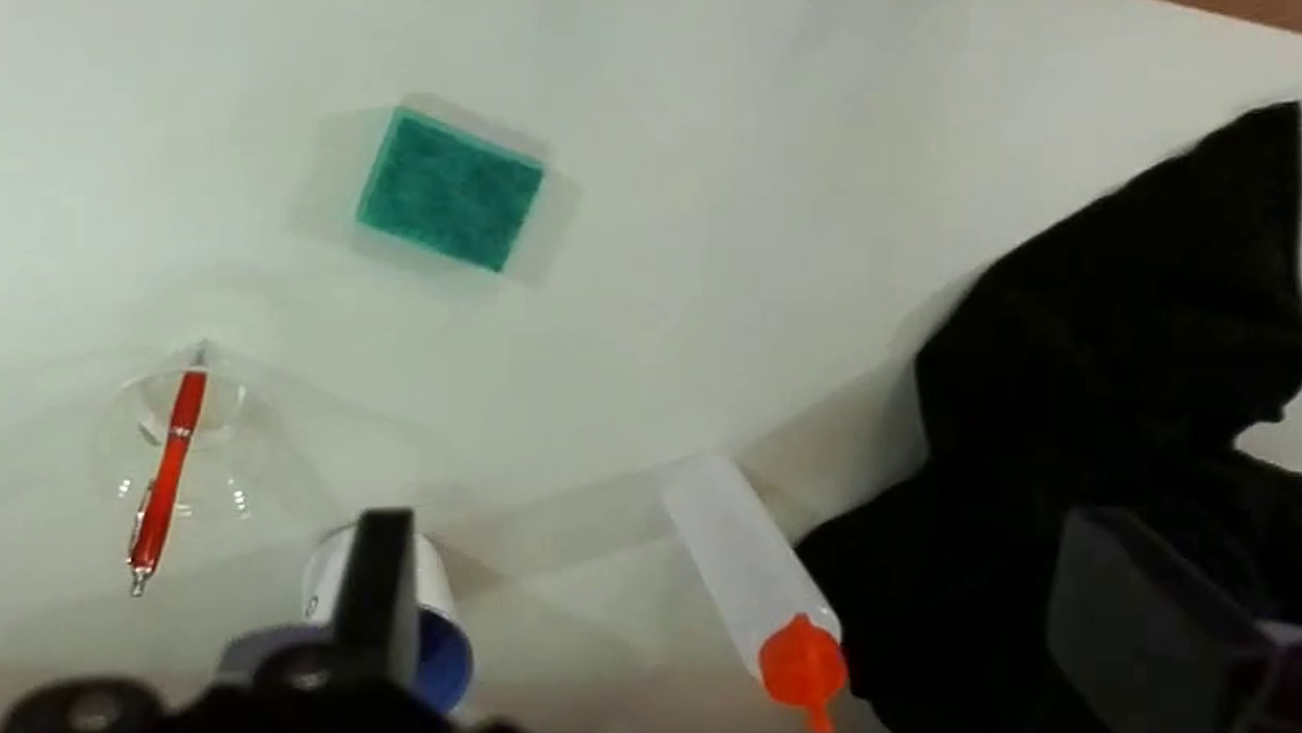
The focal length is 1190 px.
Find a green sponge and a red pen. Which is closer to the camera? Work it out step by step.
Green sponge: pixel (453, 186), depth ≈ 60.3 cm
Red pen: pixel (157, 507), depth ≈ 67.0 cm
Compare the depths: 60.3 < 67.0
Closer: green sponge
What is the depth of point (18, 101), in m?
0.556
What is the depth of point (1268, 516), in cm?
73.2
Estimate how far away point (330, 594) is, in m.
0.691
